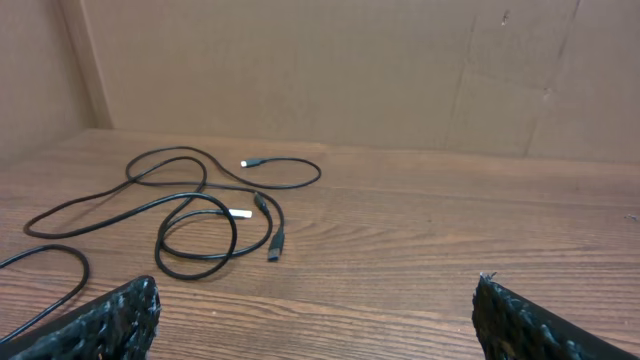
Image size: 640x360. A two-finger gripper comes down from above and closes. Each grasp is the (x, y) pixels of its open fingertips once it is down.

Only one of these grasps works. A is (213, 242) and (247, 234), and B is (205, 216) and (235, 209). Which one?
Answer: B

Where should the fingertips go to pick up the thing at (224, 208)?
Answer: [[212, 227], [226, 199]]

